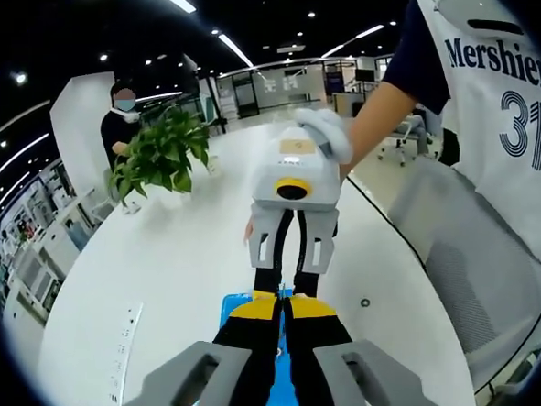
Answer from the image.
Tell me which of the surface at (197, 298) and the green potted plant at pixel (159, 159) sits nearer to the lens. Answer in a sentence.
In the depth comparison of the surface at (197, 298) and the green potted plant at pixel (159, 159), the closer one is the surface at (197, 298).
Of the two, the surface at (438, 132) and the surface at (389, 298), which is closest to the camera? Answer in a sentence.
Of the surface at (438, 132) and the surface at (389, 298), the one in front from the camera's view is the surface at (389, 298).
Now find how far the surface at (381, 331) is from the surface at (389, 298). Answer in centimeters. A rough figure will do. Answer in a sentence.
In the real scene, the surface at (389, 298) and the surface at (381, 331) are separated by 6 centimetres, point to point.
Say whether the surface at (430, 195) sits closer to the lens than the surface at (381, 331) does. (yes/no)
No.
Are the camera and the surface at (351, 100) separated by more than 800 centimetres? (yes/no)
No.
Estimate, in the real 3D scene, the distance from the surface at (351, 100) to the green potted plant at pixel (159, 159). Answer in centimeters. A rough figure will do. Answer in a sentence.
The distance of the surface at (351, 100) from the green potted plant at pixel (159, 159) is about 477 centimetres.
Checking: how far is the surface at (275, 72) from my camera right now, in centimeters? A rough figure will do. Answer in a sentence.
The surface at (275, 72) appears at a camera distance of 524 centimetres.
Determine the distance from the surface at (197, 298) to the surface at (275, 72). Answer in centimeters. A rough figure will do. Answer in a sentence.
The direct distance between the surface at (197, 298) and the surface at (275, 72) works out to 660 centimetres.
